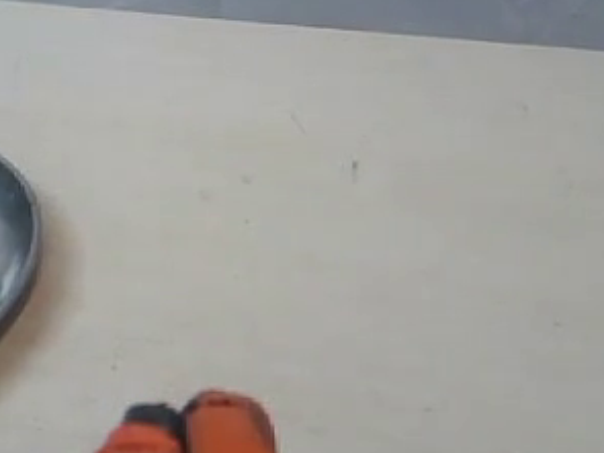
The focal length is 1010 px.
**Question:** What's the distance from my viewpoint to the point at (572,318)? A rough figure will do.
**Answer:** 17 in

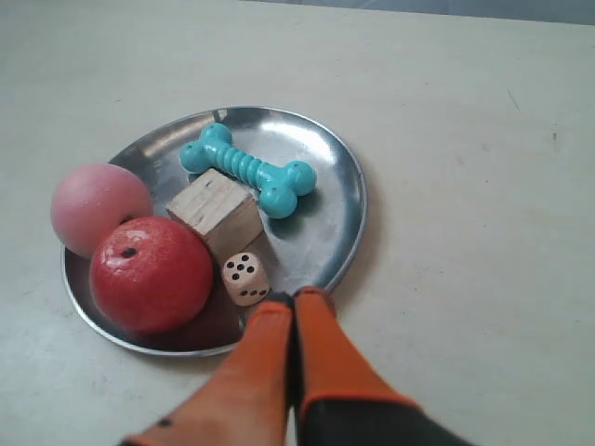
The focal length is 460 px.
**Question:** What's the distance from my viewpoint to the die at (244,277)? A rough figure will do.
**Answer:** 13 in

